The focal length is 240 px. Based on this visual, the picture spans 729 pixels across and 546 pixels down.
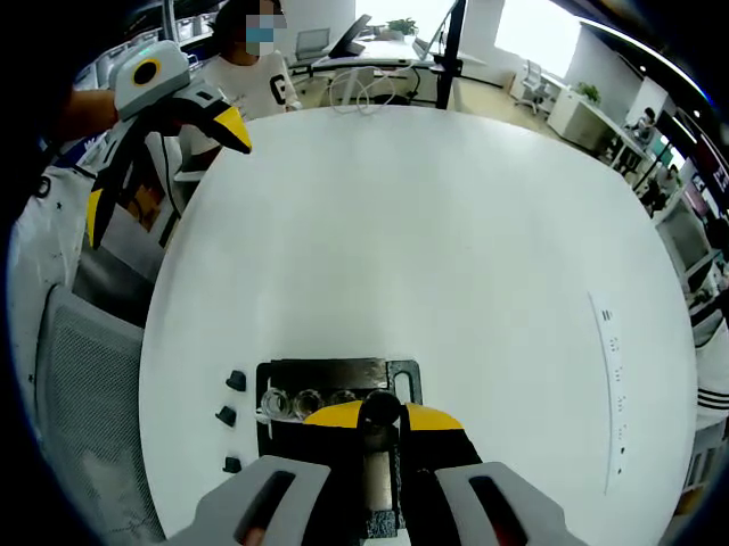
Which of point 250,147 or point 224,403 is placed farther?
point 224,403

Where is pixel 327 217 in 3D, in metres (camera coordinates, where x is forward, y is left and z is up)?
(0.262, 0.055, 0.082)

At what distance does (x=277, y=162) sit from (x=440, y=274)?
0.955 feet

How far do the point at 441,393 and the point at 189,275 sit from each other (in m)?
0.299

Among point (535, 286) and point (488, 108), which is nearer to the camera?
point (535, 286)

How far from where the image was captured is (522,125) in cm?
200.2

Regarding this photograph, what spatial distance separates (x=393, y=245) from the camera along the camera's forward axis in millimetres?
248

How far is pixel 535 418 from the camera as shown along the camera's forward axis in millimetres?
174

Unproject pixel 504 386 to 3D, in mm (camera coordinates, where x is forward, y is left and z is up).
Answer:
(189, -118, -89)

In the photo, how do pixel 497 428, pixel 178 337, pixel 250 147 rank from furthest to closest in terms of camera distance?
pixel 178 337
pixel 497 428
pixel 250 147

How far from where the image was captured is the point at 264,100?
1.801 feet

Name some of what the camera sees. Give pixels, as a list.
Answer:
- dark held stopper (379, 410)

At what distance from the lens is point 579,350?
0.202m

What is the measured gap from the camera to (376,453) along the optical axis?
0.137 meters

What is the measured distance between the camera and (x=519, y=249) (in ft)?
0.837

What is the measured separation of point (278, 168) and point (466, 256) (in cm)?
28.5

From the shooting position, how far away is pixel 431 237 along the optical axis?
0.836 ft

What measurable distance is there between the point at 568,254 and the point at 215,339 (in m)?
0.446
